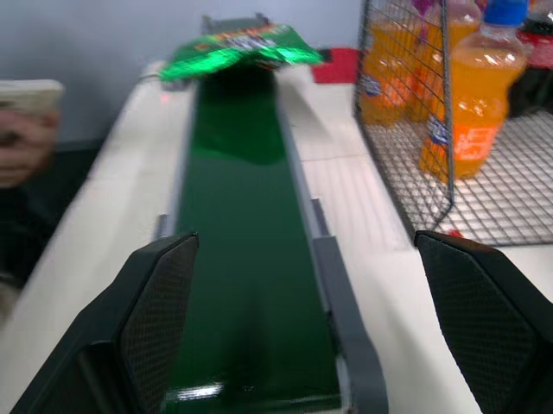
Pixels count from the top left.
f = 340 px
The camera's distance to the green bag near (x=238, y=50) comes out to 34.0 cm.
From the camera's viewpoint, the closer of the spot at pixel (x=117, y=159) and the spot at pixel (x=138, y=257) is the spot at pixel (x=138, y=257).
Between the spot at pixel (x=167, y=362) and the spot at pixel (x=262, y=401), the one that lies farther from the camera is the spot at pixel (x=262, y=401).
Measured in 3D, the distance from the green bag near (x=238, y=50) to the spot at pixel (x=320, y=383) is 31.3 cm.
